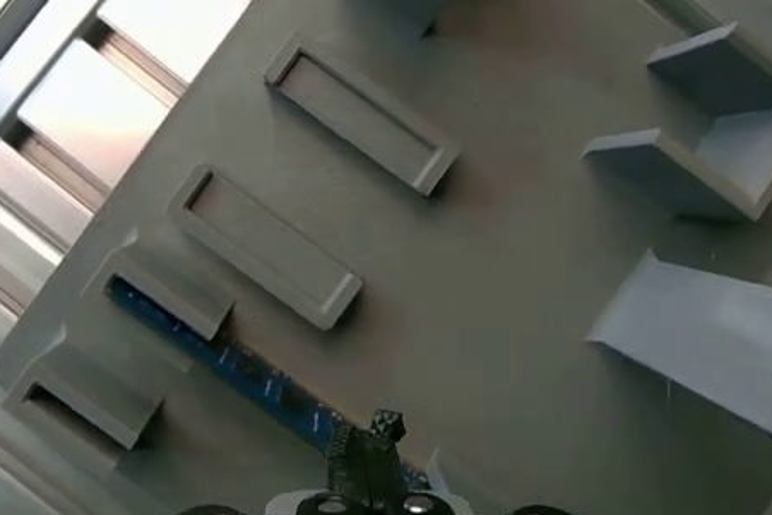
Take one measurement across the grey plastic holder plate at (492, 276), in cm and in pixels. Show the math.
Actual span ≈ 21.7 cm
Edge pixels: (187, 91), (764, 509)
Span in the image = √((764 - 187)² + (509 - 91)²) = 712 px
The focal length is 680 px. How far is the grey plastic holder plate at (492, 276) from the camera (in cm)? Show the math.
Distance from the camera = focal length · actual span / span in the image = 680 · 21.7 / 712 = 20.7 cm
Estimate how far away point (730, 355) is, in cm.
15.0
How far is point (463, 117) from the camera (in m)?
0.203
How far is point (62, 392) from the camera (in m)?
0.178
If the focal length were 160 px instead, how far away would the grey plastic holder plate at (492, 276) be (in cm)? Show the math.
Distance from the camera = focal length · actual span / span in the image = 160 · 21.7 / 712 = 4.9 cm
